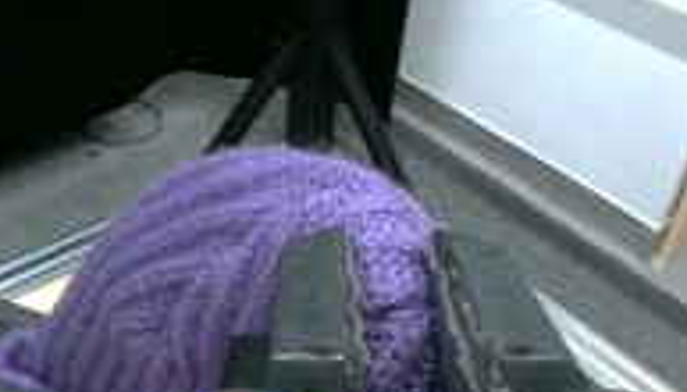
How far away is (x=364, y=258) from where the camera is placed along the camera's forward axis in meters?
0.114

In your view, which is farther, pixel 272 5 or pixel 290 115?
pixel 272 5

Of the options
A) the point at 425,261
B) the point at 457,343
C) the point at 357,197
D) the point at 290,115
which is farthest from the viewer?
the point at 290,115

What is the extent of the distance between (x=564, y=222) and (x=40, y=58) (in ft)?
3.683

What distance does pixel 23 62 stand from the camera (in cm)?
153.0

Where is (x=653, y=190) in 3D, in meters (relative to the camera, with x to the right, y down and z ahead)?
(0.595, -0.009, 1.507)

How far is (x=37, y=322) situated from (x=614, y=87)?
1416mm

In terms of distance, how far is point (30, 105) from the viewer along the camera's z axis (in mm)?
1592

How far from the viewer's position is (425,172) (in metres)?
1.755

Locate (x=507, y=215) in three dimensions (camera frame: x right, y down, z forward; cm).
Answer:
(34.4, 4.3, 164.4)

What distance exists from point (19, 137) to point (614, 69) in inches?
47.31

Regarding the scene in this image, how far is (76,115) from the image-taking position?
5.569ft

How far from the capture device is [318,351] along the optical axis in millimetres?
78

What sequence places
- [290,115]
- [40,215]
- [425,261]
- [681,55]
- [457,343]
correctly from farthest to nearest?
[290,115] > [40,215] > [681,55] > [425,261] > [457,343]

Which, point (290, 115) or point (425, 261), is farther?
point (290, 115)

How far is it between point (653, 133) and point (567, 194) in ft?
0.802

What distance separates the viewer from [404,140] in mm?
1849

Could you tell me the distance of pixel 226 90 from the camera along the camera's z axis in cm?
199.1

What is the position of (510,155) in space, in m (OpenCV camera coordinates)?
(0.370, -0.089, 1.740)

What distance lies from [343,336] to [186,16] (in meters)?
1.763

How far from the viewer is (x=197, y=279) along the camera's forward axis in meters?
0.149

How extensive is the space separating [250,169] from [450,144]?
1717mm

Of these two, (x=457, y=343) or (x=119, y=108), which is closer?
(x=457, y=343)
